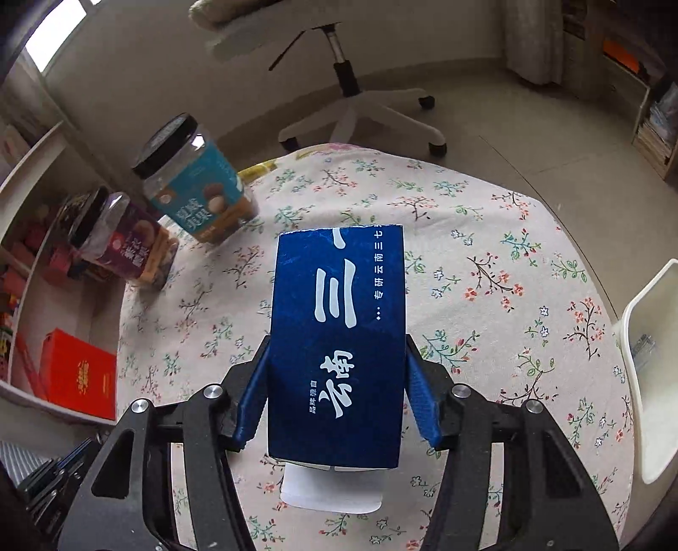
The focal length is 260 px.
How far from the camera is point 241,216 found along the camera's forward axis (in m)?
0.311

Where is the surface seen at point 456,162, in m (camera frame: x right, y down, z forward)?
(0.322, -0.316, 0.620)

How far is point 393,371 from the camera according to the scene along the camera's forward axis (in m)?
0.096

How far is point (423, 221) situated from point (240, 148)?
3.494ft

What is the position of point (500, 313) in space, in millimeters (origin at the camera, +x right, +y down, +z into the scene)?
(132, 29, 185)

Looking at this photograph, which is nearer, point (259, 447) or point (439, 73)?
point (259, 447)

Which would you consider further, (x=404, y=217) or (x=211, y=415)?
(x=404, y=217)

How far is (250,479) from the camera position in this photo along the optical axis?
0.174 meters

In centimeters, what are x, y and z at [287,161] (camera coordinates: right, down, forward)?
(-7.7, -17.2, 35.7)

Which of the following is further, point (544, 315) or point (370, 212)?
point (370, 212)

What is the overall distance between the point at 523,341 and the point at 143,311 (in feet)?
1.538

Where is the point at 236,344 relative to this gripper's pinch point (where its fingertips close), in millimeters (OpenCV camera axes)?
(-105, 32, 116)

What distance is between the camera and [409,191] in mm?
293

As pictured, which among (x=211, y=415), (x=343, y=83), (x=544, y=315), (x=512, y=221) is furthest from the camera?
(x=343, y=83)

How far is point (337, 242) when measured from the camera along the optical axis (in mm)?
113

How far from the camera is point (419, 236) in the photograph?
24.1 cm

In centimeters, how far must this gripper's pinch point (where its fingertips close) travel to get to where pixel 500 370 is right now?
13.3

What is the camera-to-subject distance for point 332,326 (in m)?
0.104

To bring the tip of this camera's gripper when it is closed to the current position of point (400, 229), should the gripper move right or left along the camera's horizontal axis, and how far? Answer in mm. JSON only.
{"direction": "right", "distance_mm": 26}

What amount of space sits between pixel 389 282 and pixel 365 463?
76 millimetres

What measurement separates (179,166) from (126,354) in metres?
0.299

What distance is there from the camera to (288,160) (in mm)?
357

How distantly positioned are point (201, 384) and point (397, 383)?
0.756 ft

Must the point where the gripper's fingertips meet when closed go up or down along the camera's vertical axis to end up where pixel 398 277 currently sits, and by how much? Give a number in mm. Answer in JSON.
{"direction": "up", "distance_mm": 36}

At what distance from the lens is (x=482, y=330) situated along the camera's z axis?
0.184 metres

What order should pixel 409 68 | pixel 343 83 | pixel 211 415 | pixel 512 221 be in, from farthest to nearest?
pixel 409 68, pixel 343 83, pixel 512 221, pixel 211 415

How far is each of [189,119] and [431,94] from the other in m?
1.006
